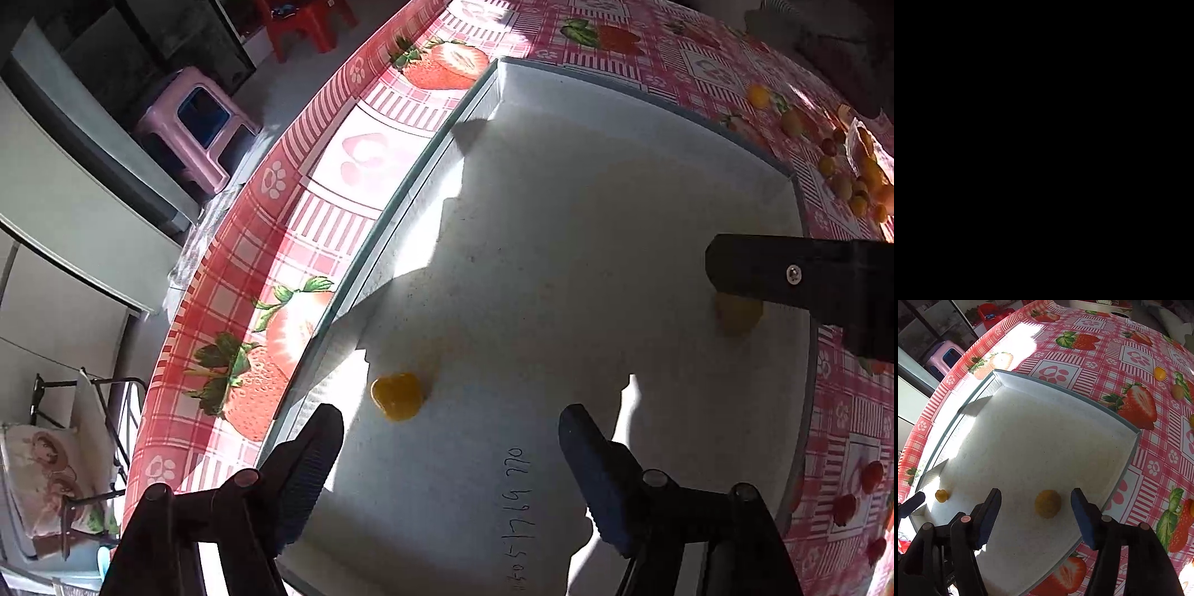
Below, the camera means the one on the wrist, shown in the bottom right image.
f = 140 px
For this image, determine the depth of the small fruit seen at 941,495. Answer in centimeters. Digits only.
15.1

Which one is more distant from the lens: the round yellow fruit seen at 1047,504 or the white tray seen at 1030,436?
white tray

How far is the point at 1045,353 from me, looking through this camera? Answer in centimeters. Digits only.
21.7

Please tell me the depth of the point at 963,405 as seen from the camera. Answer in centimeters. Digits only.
16.5

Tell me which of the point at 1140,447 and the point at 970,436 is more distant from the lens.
point at 970,436

